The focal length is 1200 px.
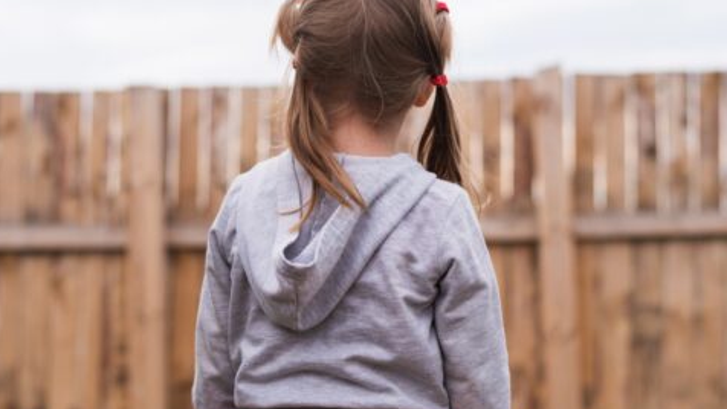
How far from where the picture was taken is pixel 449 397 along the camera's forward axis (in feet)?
6.84

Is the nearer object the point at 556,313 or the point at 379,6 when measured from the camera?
the point at 379,6

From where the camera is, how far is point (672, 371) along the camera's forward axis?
6.00 metres

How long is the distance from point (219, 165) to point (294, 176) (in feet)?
13.2

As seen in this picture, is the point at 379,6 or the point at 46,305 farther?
the point at 46,305

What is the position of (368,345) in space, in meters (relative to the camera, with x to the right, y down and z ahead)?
(0.01, 0.24, 2.02)

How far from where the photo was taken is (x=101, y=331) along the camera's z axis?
6.10 metres

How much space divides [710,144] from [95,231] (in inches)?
124

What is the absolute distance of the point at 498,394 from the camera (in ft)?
6.82

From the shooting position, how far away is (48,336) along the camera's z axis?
616 cm

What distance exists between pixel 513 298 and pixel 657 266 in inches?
29.2

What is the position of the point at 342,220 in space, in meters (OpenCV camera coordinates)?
(-0.03, 0.03, 2.01)

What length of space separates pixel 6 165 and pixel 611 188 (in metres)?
3.12

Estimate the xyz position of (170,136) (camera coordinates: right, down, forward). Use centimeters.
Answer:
(-98, -35, 612)

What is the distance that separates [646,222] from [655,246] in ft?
0.45

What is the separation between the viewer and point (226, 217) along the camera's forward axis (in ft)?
7.28

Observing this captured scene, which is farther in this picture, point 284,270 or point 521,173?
point 521,173

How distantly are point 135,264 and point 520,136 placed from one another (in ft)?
6.64

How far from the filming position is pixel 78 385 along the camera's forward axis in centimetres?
613

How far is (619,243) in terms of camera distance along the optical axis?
601 centimetres

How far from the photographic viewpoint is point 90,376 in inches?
241
